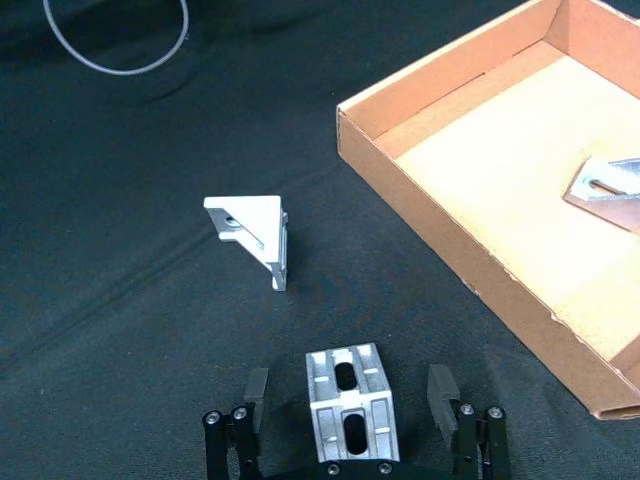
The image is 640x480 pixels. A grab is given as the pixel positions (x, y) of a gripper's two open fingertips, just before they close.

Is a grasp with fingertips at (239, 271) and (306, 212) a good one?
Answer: Yes

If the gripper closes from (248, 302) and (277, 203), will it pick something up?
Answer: Yes

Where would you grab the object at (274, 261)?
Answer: [[227, 261], [309, 227]]

